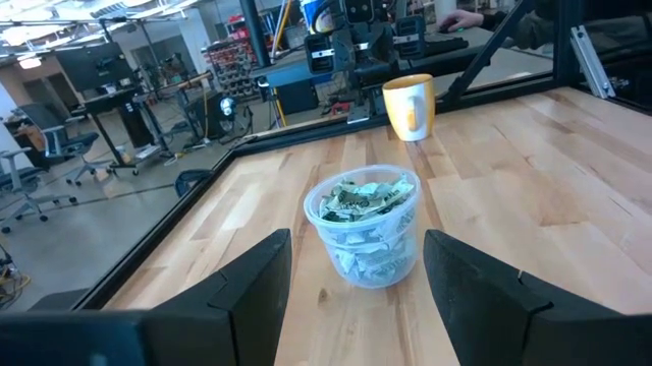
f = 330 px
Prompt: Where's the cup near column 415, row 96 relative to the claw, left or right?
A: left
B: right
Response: B

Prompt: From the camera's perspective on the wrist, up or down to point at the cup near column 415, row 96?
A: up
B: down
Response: A

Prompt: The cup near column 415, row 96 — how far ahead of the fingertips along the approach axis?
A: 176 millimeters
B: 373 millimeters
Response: B

